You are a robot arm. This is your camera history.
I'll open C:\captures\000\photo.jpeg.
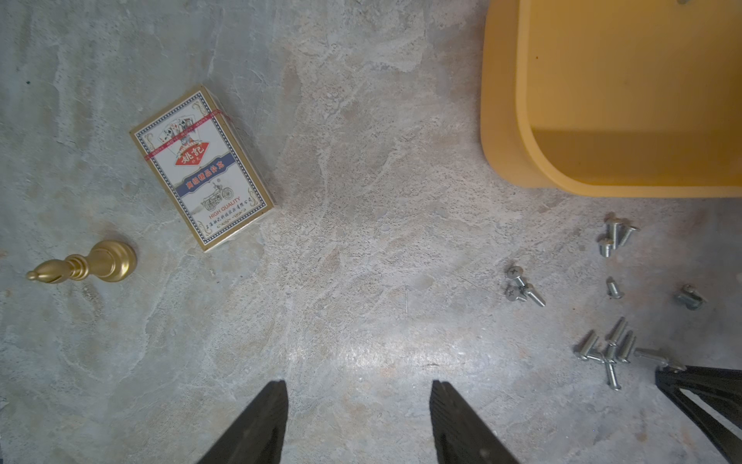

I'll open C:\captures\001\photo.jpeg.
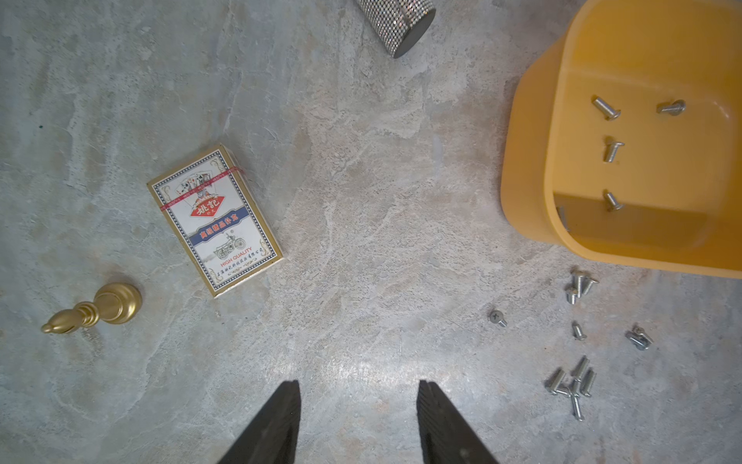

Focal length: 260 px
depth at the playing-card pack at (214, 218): 18 cm.
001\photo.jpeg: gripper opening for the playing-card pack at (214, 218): 6 cm.
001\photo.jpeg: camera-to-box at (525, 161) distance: 18 cm.
